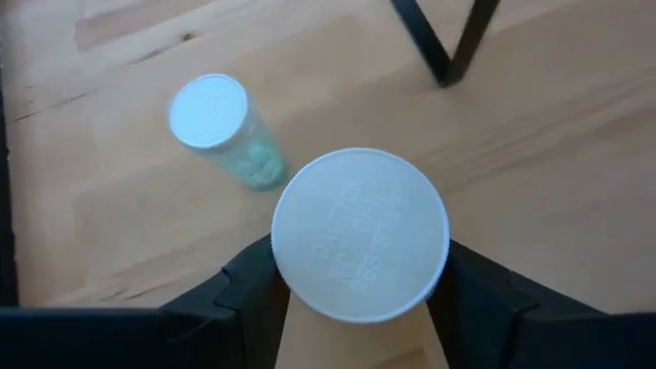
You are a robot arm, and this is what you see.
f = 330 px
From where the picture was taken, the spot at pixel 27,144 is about 192 mm away.
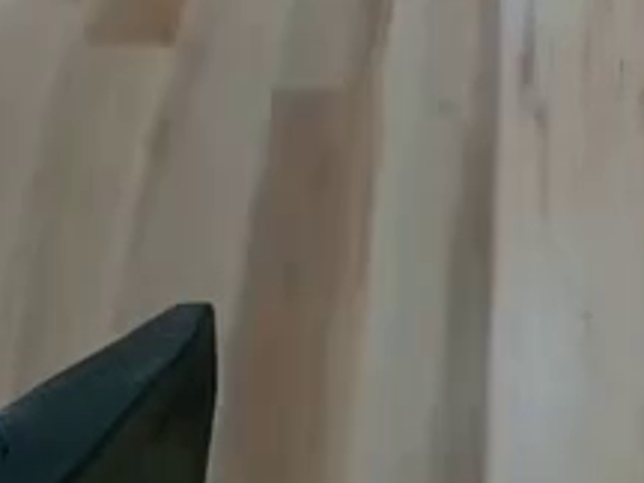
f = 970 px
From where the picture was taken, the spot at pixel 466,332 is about 331 mm away.
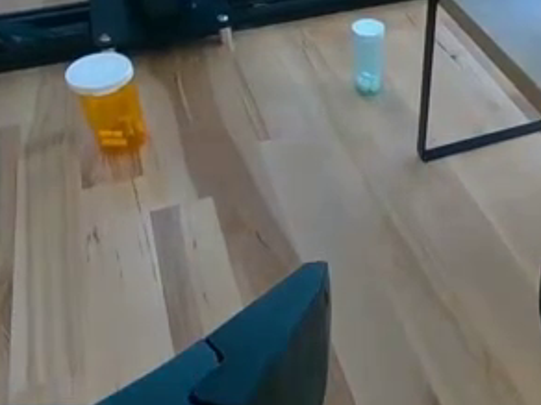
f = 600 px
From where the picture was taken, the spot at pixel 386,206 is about 423 mm away.
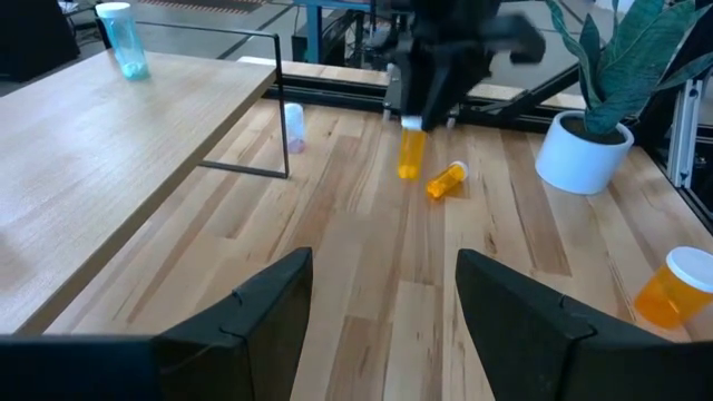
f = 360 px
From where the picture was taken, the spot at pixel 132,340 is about 34 mm away.
